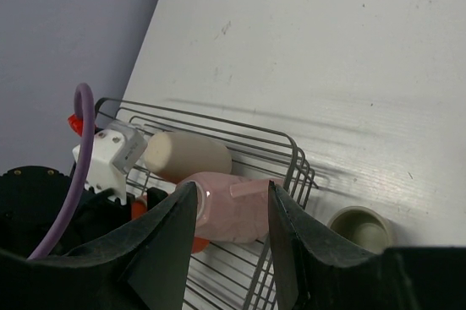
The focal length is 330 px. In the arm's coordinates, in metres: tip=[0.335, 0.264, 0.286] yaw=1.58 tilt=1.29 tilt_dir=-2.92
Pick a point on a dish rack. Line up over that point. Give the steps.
Dish rack: pixel (229, 301)
Going straight down, the gripper lands at: (386, 235)
Offset right in the picture ≈ -0.217 m
Offset up in the picture ≈ -0.077 m
Picture right, in the arm's axes = (cos(yaw), sin(yaw)) = (cos(1.58), sin(1.58)) = (-0.009, 1.000)
Picture up, in the arm's axes = (-sin(yaw), cos(yaw)) = (-1.000, -0.009)
Move = offset right * picture right + offset up * picture up = -0.217 * (-0.009, 1.000) + (-0.077) * (-1.000, -0.009) = (0.079, -0.216) m
New position = tip + move = (0.335, 0.264) + (0.079, -0.216) = (0.414, 0.048) m
Distance to move = sqrt(0.079^2 + (-0.216)^2) = 0.230 m
Lined up already (within 0.02 m)? 0.230 >= 0.02, so no
